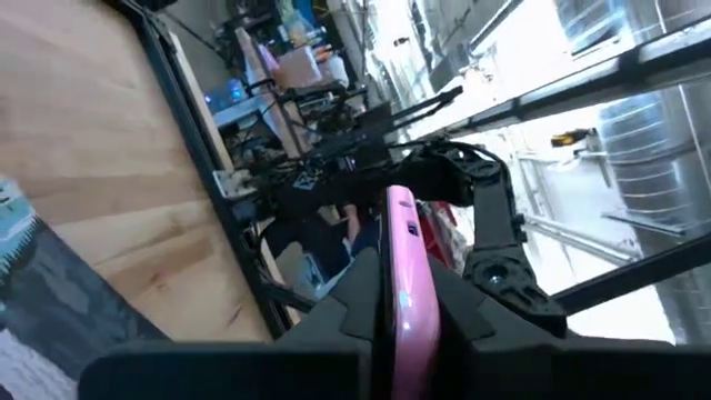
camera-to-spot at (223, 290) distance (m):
0.56
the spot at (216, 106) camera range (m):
2.30
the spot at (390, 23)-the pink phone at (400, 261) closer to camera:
pink phone at (400, 261)
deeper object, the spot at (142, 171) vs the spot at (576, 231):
spot at (576, 231)
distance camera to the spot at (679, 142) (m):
2.13
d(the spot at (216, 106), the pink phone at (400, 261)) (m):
2.49
